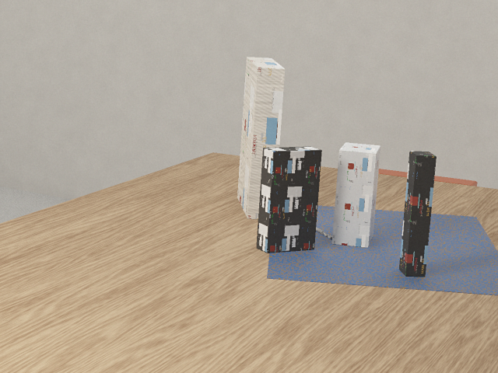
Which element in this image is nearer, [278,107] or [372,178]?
[372,178]

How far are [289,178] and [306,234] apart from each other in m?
0.110

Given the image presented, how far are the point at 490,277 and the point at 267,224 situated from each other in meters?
0.384

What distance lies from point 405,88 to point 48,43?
192.1 centimetres

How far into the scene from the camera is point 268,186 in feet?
7.291

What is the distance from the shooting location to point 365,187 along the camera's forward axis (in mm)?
2308

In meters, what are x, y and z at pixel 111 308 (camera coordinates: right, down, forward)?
(-0.195, 0.173, 1.861)

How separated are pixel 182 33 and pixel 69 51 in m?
0.663

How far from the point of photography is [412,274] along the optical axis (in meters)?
2.144

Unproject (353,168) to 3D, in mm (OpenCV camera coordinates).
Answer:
(184, -32, 2306)

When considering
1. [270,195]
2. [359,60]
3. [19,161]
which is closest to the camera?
[270,195]

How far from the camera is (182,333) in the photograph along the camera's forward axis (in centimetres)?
176.4

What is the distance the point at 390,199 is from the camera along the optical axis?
2.791 metres

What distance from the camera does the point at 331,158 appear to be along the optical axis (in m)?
5.932

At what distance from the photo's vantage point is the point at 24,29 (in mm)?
6639

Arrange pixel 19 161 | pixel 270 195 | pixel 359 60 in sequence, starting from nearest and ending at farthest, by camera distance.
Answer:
pixel 270 195, pixel 359 60, pixel 19 161

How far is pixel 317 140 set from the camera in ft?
19.521

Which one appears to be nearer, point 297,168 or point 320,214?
point 297,168

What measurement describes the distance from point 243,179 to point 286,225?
1.219 feet

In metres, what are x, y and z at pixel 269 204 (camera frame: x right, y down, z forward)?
(0.035, 0.031, 2.223)

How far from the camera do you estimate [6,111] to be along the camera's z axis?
676.4 cm

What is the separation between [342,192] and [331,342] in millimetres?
586
